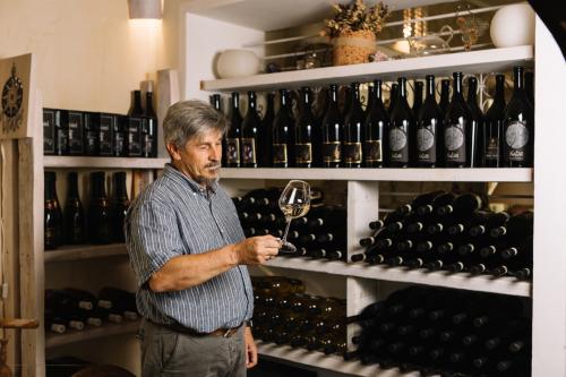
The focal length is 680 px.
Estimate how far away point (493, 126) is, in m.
2.236
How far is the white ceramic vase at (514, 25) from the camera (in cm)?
209.8
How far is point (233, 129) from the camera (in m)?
2.965
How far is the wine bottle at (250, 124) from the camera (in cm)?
295.5
